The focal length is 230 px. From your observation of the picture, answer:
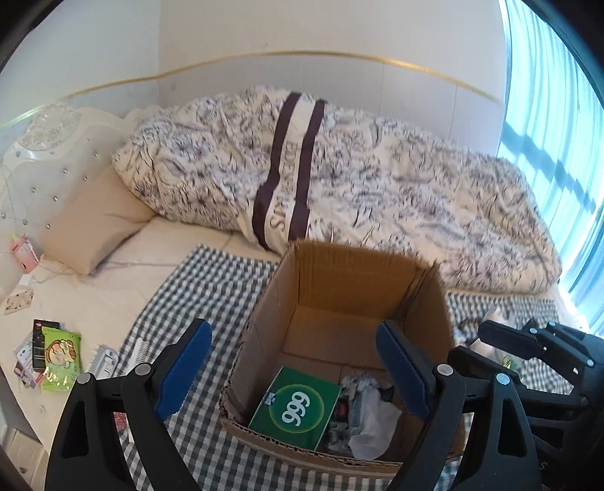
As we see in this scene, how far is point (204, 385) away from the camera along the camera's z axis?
11.80 inches

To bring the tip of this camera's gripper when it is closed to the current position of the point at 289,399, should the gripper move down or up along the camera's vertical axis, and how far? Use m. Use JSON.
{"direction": "down", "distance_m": 0.121}

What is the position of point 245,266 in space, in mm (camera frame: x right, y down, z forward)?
(-103, 15, 506)

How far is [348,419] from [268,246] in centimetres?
38.6

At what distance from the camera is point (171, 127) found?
607 millimetres

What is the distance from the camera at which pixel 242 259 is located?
52.2cm

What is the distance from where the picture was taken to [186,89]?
102.5 centimetres

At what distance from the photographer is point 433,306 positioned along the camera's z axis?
273 millimetres

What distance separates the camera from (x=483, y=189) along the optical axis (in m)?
0.53

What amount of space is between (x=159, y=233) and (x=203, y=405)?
1.689ft

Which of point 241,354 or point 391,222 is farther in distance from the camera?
point 391,222

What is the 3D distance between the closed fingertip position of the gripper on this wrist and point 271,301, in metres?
0.15

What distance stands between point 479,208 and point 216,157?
0.81m

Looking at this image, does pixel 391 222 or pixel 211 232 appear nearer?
pixel 391 222

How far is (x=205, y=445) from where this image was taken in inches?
8.90

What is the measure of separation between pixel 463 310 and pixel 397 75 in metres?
1.08

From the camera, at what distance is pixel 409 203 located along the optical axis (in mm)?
563

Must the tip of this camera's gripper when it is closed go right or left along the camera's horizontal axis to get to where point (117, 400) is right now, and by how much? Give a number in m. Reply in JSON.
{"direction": "left", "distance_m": 0.059}

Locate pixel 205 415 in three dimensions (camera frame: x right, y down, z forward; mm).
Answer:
(-125, 224, 263)

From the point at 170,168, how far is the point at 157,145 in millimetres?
112

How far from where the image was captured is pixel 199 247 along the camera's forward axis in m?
0.53

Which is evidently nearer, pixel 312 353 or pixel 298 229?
pixel 312 353

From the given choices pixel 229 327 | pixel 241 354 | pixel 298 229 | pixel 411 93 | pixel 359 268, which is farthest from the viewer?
pixel 411 93

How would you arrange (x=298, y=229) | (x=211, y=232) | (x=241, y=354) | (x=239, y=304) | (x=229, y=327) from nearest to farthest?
(x=241, y=354) → (x=229, y=327) → (x=239, y=304) → (x=298, y=229) → (x=211, y=232)

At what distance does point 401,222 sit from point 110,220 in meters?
0.81

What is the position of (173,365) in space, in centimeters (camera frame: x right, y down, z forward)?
(-4.3, 3.8, 6.9)

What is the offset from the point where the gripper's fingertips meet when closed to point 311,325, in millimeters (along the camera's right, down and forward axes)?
(34, 82, 267)
